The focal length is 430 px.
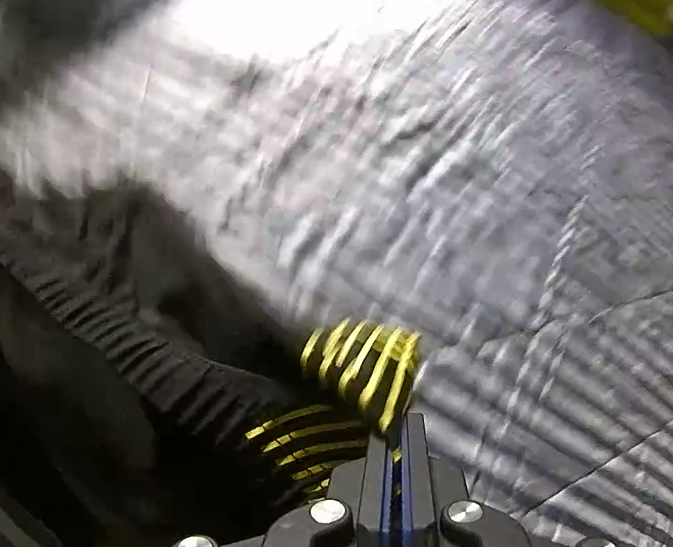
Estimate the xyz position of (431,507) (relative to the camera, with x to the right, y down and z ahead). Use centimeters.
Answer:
(1.8, 4.8, 7.7)

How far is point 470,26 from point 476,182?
0.338 metres

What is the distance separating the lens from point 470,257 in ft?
0.966

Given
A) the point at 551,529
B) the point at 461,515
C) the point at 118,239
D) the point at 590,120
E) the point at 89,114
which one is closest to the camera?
the point at 461,515

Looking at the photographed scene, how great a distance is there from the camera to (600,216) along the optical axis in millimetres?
345

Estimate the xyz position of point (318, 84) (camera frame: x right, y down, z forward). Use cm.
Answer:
(-2.1, -17.6, 37.1)

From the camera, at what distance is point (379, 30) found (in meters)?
0.451

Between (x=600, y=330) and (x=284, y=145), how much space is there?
0.928 ft

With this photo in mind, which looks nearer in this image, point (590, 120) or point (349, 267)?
point (349, 267)

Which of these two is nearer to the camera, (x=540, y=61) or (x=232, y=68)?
(x=232, y=68)

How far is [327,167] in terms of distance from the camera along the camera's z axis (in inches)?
12.53

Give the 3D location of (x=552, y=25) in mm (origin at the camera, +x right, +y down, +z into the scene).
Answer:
(373, -469, 613)

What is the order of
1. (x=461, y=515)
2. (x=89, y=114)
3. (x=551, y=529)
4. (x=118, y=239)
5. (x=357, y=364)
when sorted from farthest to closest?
(x=89, y=114)
(x=118, y=239)
(x=551, y=529)
(x=357, y=364)
(x=461, y=515)

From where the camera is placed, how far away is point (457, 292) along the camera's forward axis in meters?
0.278

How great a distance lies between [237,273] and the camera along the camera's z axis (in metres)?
0.260

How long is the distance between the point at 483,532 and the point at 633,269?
0.351 m

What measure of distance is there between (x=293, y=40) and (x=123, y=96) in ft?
0.606

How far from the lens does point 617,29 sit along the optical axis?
0.751 m

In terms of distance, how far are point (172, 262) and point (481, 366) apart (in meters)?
0.202

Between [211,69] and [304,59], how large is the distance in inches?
3.62

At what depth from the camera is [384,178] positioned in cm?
32.1

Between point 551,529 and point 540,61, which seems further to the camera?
point 540,61

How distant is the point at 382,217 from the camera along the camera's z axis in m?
0.302
